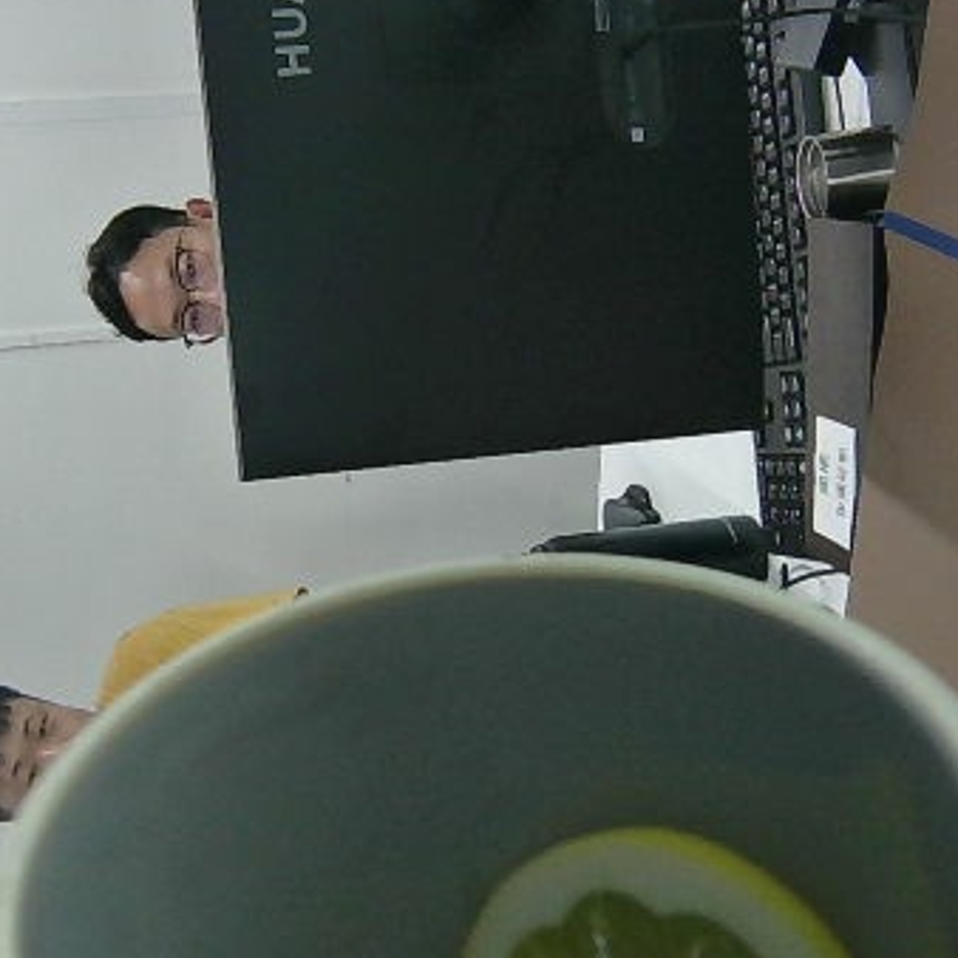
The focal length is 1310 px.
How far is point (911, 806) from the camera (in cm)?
12.7
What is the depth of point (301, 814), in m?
0.15
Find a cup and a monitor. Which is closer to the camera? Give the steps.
Cup: pixel (245, 882), depth ≈ 14.5 cm
Monitor: pixel (483, 177), depth ≈ 73.5 cm
Comparison: 14.5 < 73.5
Answer: cup
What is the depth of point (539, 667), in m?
0.15
